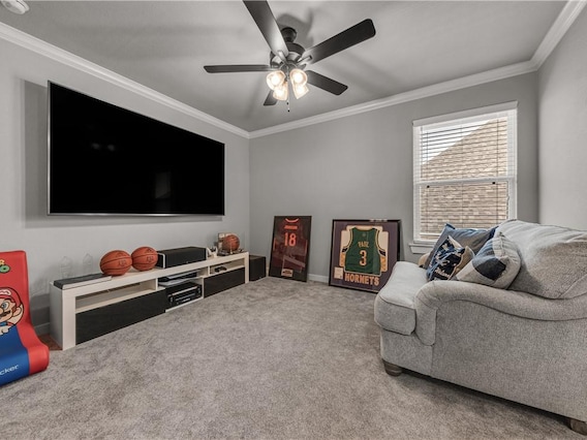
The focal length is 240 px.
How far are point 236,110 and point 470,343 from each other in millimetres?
3455

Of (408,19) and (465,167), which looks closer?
(408,19)

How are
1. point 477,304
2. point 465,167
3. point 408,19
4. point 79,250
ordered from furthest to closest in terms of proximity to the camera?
point 465,167, point 79,250, point 408,19, point 477,304

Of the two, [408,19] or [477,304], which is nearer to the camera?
[477,304]

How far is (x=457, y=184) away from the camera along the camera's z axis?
2799mm

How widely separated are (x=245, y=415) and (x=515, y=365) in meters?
1.35

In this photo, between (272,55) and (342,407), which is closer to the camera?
(342,407)

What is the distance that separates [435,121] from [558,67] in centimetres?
100

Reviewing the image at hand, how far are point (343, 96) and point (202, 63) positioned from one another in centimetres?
167

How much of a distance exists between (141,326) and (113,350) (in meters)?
0.38

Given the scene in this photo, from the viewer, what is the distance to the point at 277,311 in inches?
98.3

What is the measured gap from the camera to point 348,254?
336 centimetres

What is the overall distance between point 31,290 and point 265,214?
9.37 ft

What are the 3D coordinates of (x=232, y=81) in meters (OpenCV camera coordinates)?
(-0.67, -1.51, 2.63)

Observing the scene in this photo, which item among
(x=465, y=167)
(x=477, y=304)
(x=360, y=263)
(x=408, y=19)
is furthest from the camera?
(x=360, y=263)

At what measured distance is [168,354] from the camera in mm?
1727

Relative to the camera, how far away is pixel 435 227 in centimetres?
292

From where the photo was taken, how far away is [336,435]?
1.11m

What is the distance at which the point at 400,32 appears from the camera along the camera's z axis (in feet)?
6.52

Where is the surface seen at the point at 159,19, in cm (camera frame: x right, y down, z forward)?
(-102, -152, 182)

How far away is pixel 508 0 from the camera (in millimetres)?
1724

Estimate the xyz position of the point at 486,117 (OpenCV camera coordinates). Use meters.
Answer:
(2.07, -1.11, 2.65)

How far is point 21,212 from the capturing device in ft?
6.51
